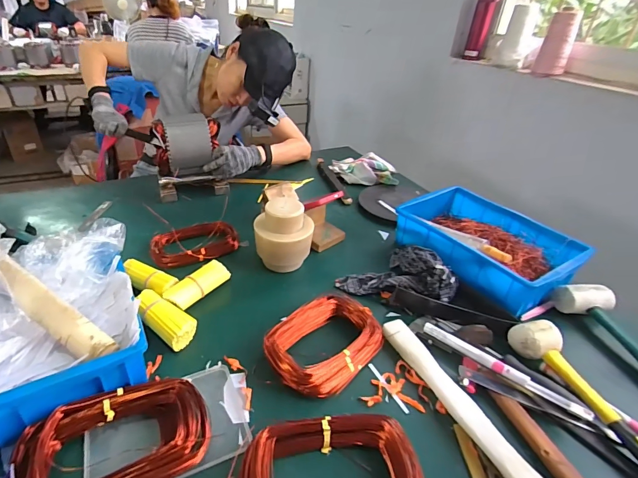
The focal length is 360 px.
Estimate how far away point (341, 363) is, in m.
0.521
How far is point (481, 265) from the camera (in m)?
0.680
